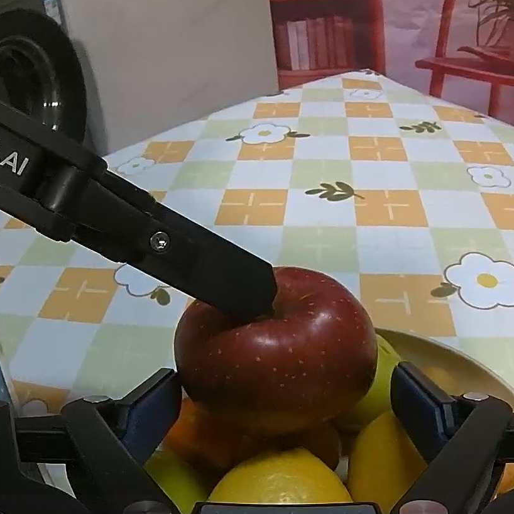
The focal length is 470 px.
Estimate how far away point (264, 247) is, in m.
0.340
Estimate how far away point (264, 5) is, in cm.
105.8
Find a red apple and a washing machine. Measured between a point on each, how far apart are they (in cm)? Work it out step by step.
Red apple: pixel (284, 371), depth ~ 12.2 cm
Washing machine: pixel (5, 39), depth ~ 87.6 cm
Offset in the image plane ~ 87.4 cm
Depth offset = 87.6 - 12.2 = 75.4 cm
Distance = sqrt(offset in the image plane**2 + depth offset**2) = sqrt(87.4**2 + 75.4**2) = 115.4 cm
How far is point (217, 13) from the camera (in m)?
1.088
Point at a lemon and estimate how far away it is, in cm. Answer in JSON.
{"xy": [288, 476], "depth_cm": 12.5}
